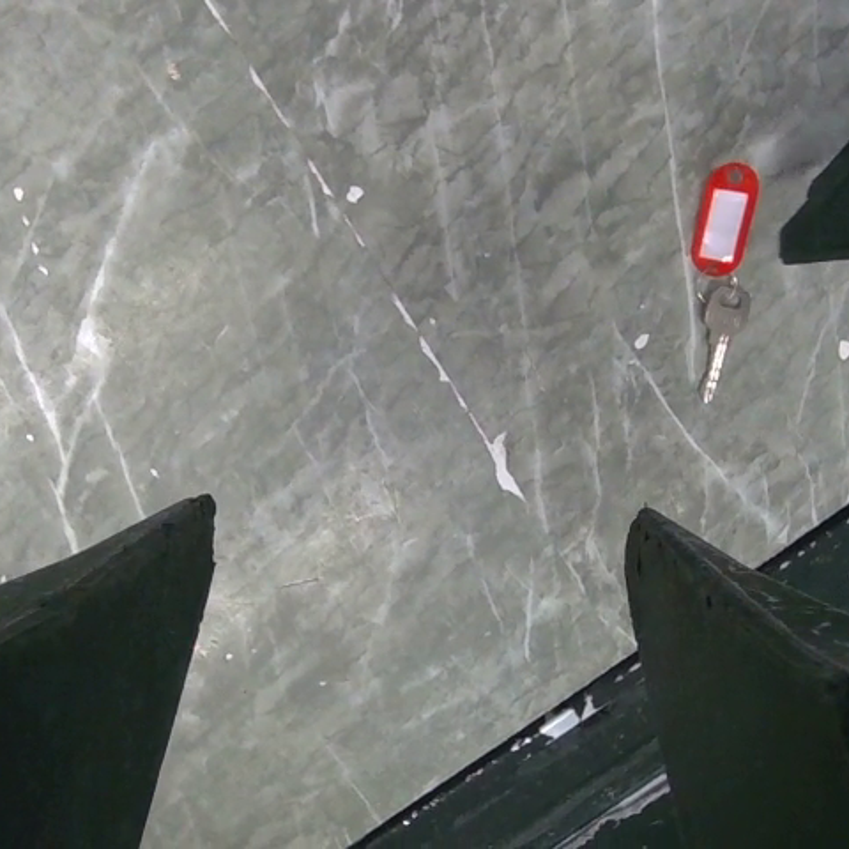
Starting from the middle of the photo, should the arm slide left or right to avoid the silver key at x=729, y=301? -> left
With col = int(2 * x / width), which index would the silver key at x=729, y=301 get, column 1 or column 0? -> column 1
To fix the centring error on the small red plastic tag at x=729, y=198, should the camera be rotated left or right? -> right
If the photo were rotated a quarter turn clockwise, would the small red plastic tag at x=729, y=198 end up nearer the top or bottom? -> bottom
